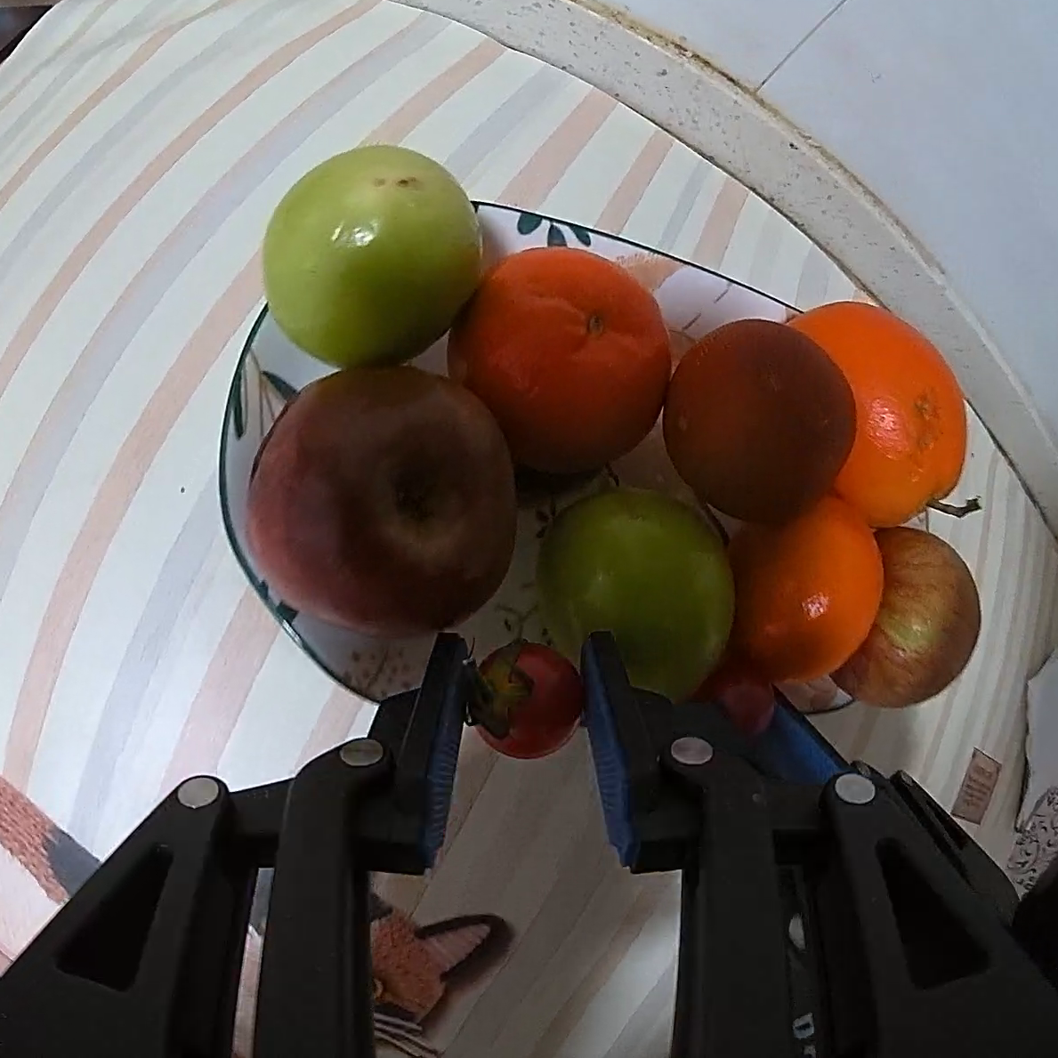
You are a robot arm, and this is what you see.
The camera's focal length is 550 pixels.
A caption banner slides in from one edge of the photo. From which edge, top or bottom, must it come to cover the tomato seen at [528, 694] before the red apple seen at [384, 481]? bottom
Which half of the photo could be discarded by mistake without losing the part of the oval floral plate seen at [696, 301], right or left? left
